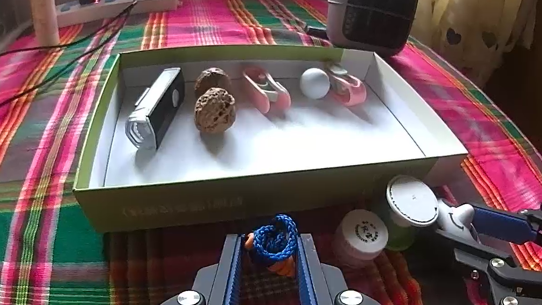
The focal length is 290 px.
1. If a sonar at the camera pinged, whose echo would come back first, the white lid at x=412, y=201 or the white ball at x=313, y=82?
the white lid
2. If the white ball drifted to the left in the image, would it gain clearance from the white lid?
yes
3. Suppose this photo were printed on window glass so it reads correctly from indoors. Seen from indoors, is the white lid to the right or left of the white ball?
right
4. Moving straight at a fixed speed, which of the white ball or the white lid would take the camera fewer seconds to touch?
the white lid
